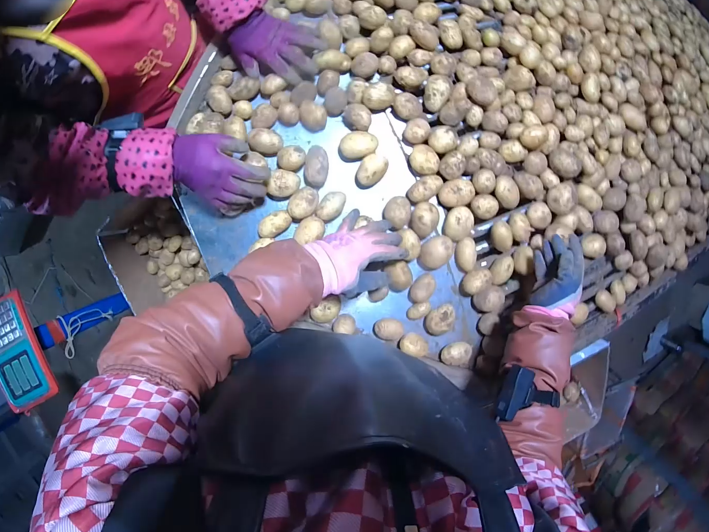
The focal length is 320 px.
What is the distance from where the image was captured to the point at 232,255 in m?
0.55

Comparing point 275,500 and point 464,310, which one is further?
point 464,310

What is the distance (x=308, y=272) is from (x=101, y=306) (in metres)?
0.75

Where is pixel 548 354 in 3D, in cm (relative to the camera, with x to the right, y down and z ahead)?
(26.4, 11.7, 36.3)

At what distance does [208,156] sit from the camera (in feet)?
1.29

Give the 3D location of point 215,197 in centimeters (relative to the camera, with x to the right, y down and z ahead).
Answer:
(-20.9, -10.5, 44.4)

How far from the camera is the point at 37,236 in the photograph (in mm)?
1366

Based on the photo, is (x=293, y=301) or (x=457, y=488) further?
(x=293, y=301)

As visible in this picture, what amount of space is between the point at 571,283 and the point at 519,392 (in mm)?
176

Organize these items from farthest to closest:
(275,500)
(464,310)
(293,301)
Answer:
(464,310) → (293,301) → (275,500)

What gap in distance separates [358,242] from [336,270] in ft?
0.17

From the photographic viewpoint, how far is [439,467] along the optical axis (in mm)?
164

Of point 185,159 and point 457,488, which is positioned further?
point 185,159

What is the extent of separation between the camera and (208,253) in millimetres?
553

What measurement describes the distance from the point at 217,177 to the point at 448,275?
16.45 inches

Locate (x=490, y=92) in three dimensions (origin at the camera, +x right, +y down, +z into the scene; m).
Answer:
(0.235, -0.290, 0.445)

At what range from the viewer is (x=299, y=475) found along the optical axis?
154mm

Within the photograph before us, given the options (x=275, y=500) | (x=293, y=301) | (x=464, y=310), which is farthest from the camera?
(x=464, y=310)

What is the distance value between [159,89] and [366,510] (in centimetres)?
61.6

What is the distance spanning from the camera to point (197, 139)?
1.283 feet

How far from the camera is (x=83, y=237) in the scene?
1339mm

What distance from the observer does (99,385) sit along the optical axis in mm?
194

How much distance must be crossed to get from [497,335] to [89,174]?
70.6cm
